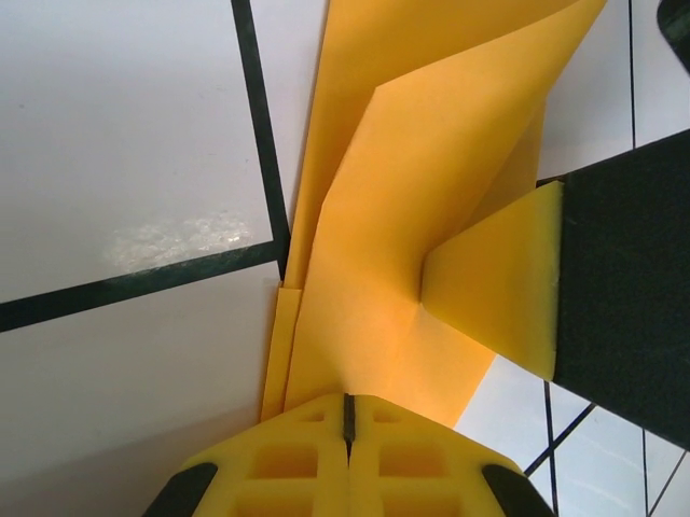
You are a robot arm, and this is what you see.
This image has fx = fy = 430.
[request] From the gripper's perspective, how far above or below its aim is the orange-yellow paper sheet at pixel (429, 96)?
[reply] That's 0.062 metres up, gripper frame.
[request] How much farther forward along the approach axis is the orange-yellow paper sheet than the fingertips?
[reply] Still 0.047 metres.
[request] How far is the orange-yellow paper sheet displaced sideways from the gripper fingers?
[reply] It comes to 0.020 metres to the right.
